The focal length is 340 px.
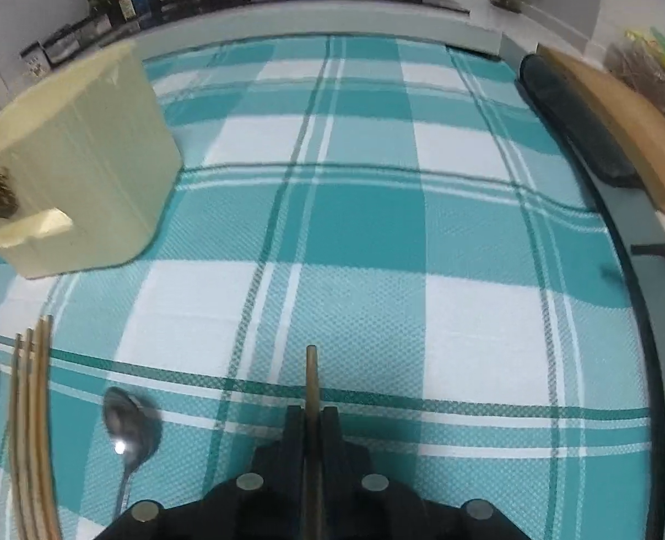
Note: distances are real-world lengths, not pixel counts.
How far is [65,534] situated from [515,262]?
0.323 metres

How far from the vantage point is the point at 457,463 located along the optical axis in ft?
0.430

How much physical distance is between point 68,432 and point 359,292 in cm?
19.3

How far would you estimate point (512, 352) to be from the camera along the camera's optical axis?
0.531ft

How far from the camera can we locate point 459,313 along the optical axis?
17.6cm

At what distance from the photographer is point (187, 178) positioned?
9.88 inches

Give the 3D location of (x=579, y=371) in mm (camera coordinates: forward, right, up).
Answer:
(153, 147, -52)

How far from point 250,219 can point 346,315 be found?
0.095m

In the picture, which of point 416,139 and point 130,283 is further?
point 416,139

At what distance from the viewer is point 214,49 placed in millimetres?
447

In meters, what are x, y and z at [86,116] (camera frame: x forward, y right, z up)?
(0.127, -0.122, 0.086)

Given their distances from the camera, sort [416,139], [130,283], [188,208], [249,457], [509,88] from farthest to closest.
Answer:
[509,88] > [416,139] > [188,208] > [130,283] > [249,457]

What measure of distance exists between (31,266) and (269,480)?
0.843 ft

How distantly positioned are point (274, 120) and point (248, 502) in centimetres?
30.5

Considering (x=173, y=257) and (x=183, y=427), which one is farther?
(x=173, y=257)

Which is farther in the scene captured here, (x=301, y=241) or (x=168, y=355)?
(x=301, y=241)

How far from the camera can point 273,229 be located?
0.214 m

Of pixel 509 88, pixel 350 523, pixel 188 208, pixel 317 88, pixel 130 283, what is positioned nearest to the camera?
pixel 350 523

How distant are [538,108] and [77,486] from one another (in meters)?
0.562

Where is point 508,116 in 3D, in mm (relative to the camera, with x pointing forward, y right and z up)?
(311, 193, 177)

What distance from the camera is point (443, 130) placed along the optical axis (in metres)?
0.281

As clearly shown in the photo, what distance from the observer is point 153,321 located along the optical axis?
0.586 ft

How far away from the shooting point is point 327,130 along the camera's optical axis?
278 mm
